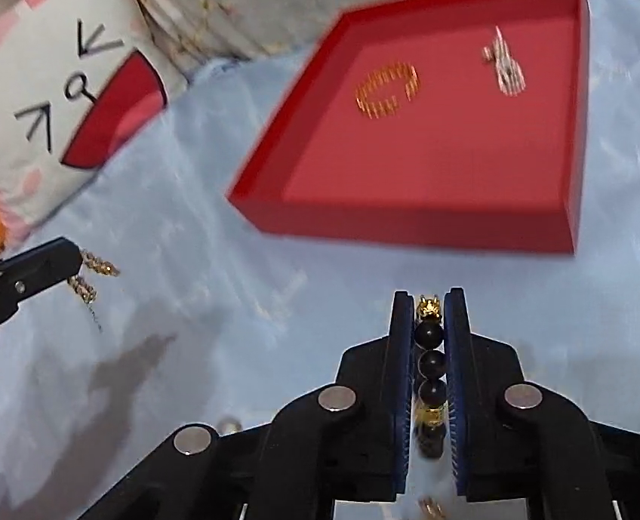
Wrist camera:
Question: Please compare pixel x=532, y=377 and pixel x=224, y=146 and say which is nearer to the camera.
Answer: pixel x=532, y=377

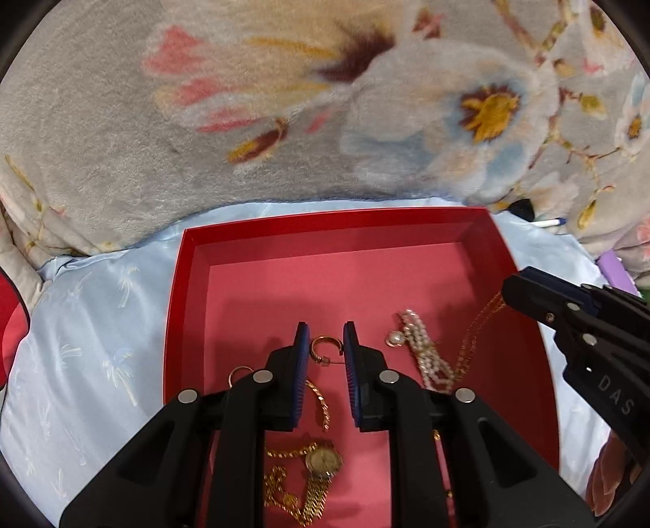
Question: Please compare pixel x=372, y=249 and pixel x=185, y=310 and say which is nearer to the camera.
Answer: pixel x=185, y=310

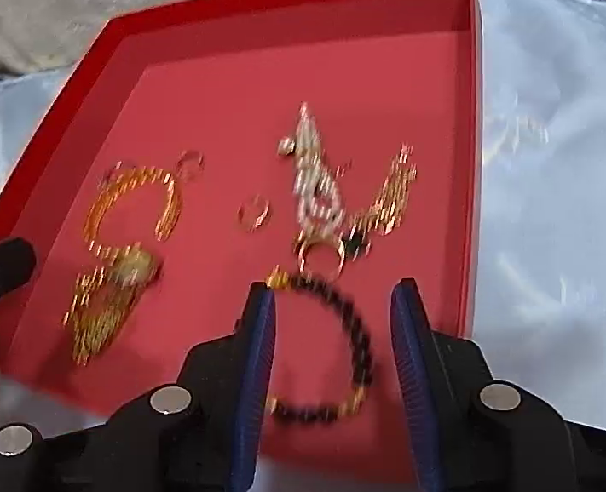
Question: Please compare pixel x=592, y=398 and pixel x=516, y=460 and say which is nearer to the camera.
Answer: pixel x=516, y=460

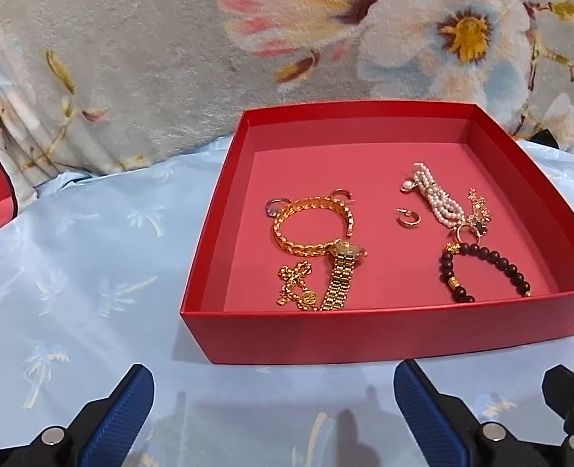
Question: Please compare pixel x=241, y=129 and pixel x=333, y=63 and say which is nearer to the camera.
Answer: pixel x=241, y=129

